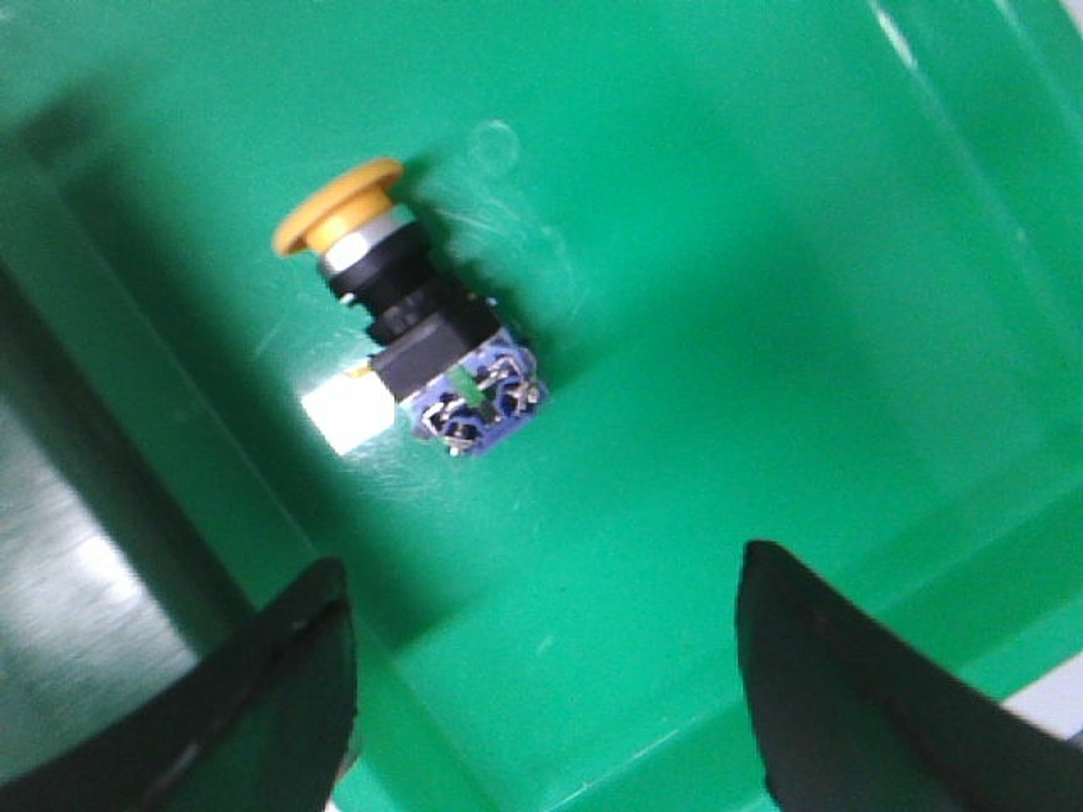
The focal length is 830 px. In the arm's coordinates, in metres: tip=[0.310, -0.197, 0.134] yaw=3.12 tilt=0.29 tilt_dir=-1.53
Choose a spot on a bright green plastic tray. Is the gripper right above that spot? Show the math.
Bright green plastic tray: at (775, 232)
Going straight down, the gripper lands at: (560, 466)
Offset right in the image ≈ 0.062 m
Offset up in the image ≈ 0.066 m
Image right, in the arm's axes = (cos(yaw), sin(yaw)) = (cos(3.12), sin(3.12)) = (-1.000, 0.022)
Image up, in the arm's axes = (-sin(yaw), cos(yaw)) = (-0.022, -1.000)
Move = offset right × image right + offset up × image up = 0.062 × (-1.000, 0.022) + 0.066 × (-0.022, -1.000) = (-0.063, -0.065) m
Goal = tip + move = (0.310, -0.197) + (-0.063, -0.065) = (0.247, -0.262) m
Length of the move = √((-0.063)² + (-0.065)²) = 0.091 m
Lined up (within 0.02 m)? 0.091 ≥ 0.02, so no
